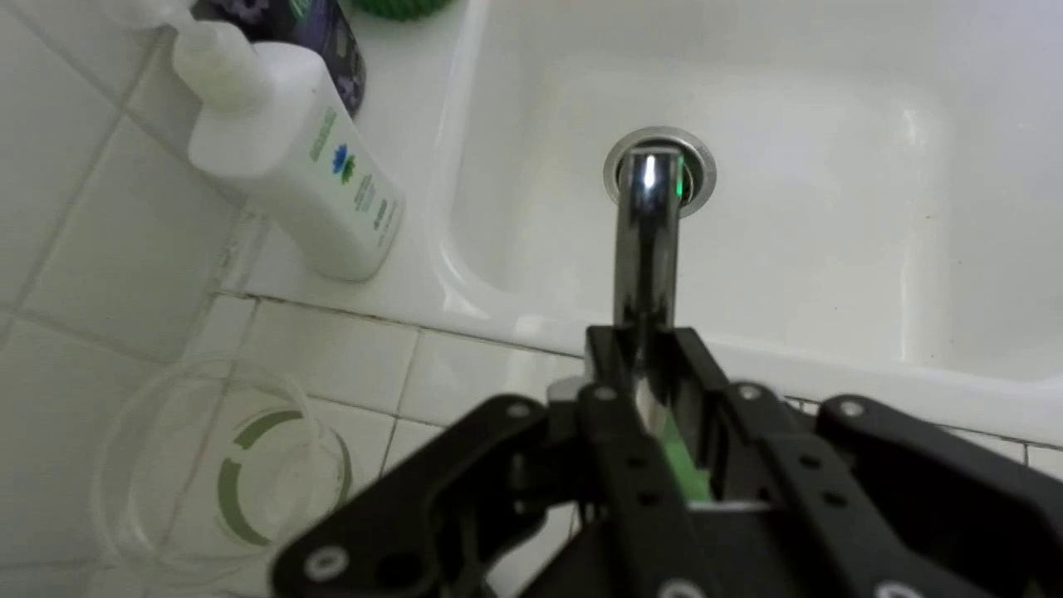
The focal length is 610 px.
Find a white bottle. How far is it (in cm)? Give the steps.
Position in the image: (275, 142)
Endpoints: (195, 164), (332, 82)
Span in pixels = √((332 − 195)² + (164 − 82)²) = 160 px
Physical span ≈ 7.3 cm
Depth = focal length × physical span ÷ span in pixels = 610 × 7.3 ÷ 160 = 27.8 cm
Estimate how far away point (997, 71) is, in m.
0.52
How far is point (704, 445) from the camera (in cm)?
13.6
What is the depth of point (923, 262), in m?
0.55
